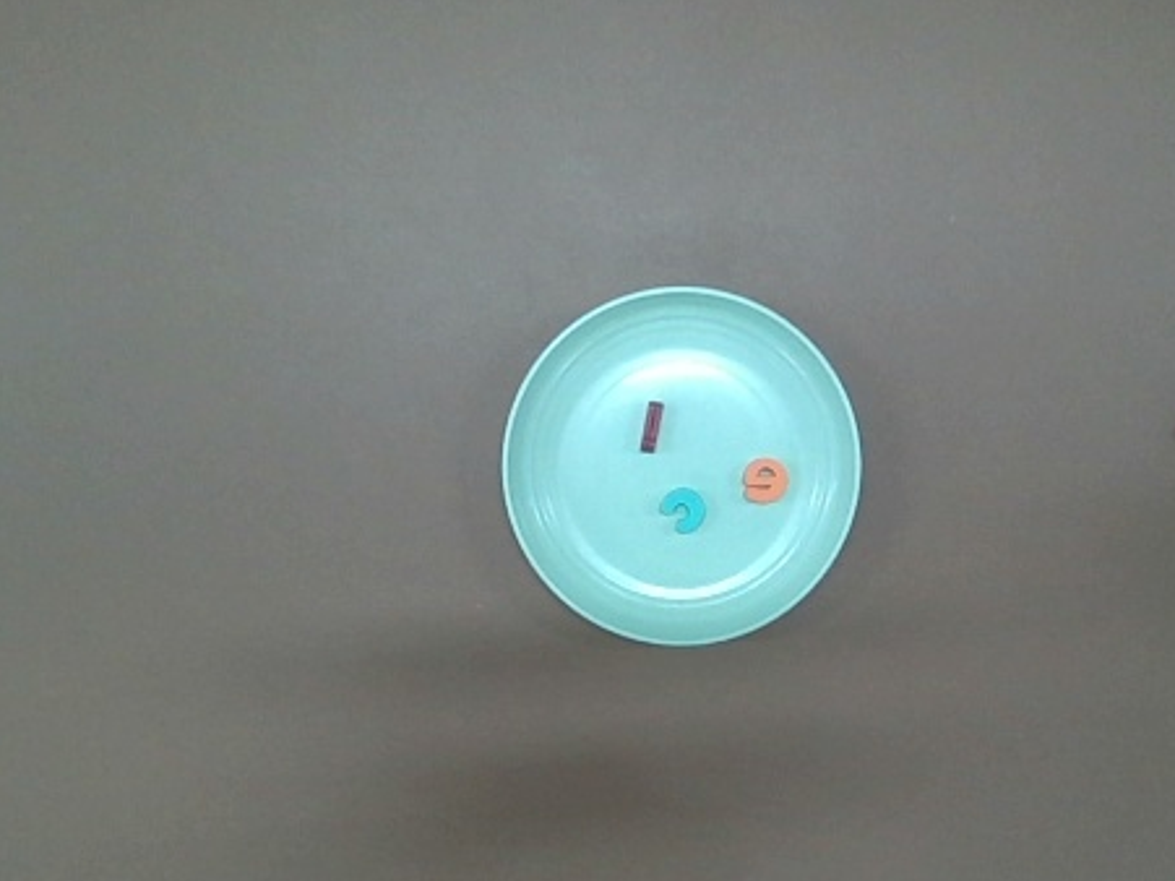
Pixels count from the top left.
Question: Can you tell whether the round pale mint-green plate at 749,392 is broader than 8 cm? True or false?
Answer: true

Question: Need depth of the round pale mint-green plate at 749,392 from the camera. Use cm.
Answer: 57.0

